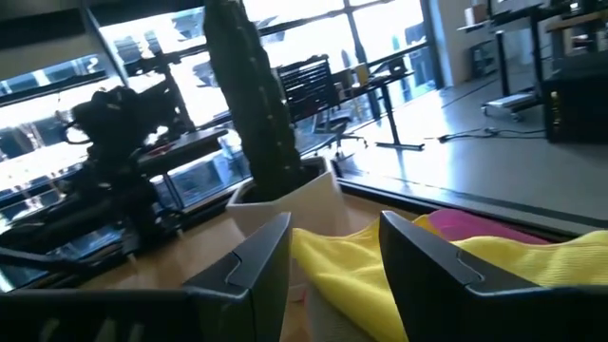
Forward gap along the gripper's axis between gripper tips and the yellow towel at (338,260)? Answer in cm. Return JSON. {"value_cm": 11}
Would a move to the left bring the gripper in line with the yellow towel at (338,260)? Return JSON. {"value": false}
